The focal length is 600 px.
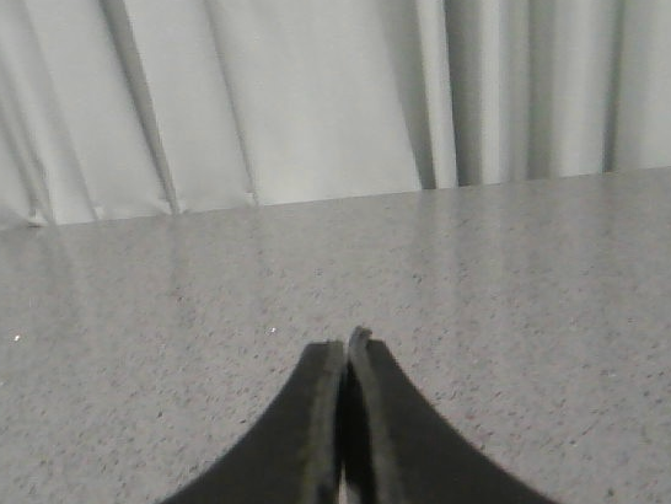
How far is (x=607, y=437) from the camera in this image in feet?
0.925

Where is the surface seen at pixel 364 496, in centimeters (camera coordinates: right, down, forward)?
(0.4, 3.3, 8.3)

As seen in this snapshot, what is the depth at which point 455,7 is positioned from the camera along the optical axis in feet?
2.142

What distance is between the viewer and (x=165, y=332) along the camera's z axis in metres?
0.425

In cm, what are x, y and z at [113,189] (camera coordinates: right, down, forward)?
(-25.0, -7.0, 68.5)

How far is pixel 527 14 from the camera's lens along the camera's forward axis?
0.669 m

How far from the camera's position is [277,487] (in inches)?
2.65

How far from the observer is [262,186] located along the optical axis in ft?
2.303

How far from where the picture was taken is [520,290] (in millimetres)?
432

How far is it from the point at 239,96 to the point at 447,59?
235 mm

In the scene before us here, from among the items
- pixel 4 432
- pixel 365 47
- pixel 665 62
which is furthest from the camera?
pixel 665 62

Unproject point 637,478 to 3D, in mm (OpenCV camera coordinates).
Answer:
(127, 95, 256)

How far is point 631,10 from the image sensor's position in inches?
26.52

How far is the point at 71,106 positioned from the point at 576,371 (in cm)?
56.1

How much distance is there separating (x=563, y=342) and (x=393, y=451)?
316 millimetres

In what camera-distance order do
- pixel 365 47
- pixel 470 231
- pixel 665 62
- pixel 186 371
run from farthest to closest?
pixel 665 62, pixel 365 47, pixel 470 231, pixel 186 371

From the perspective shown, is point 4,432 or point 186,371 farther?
point 186,371

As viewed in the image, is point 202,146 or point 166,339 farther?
point 202,146

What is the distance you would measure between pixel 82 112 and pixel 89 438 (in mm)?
432

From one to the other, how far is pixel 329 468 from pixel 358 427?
0.014 meters

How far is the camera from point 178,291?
1.608ft

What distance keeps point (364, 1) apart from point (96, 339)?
1.378 feet
